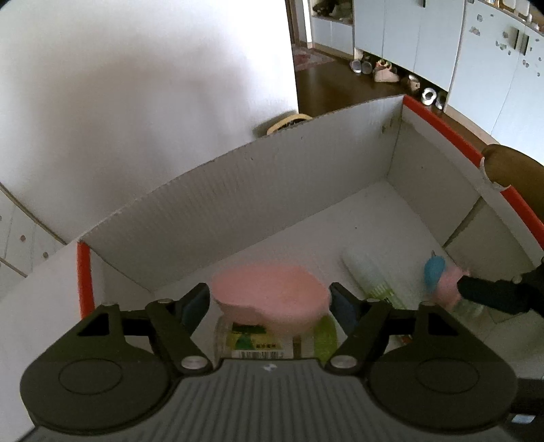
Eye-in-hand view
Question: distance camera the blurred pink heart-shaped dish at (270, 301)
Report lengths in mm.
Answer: 132 mm

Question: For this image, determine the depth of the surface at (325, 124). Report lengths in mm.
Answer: 165 mm

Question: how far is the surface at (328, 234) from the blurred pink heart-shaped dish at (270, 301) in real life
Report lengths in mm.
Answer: 116 mm

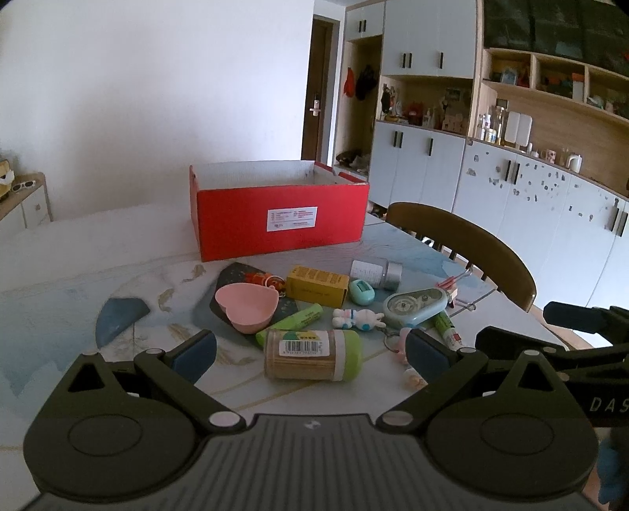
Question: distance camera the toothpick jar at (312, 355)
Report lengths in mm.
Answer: 230 mm

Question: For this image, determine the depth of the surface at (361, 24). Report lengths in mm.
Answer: 2126 mm

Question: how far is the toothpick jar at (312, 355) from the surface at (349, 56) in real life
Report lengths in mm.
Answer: 3193 mm

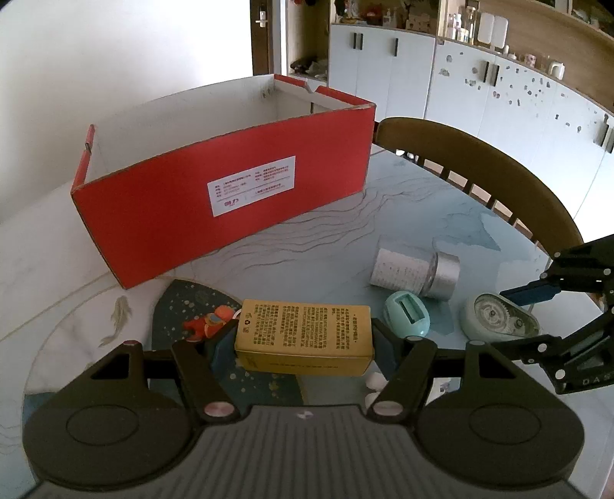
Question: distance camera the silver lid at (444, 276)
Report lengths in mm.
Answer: 197 mm

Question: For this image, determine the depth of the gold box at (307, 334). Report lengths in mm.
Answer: 136 mm

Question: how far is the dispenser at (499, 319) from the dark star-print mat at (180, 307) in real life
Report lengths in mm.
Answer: 249 mm

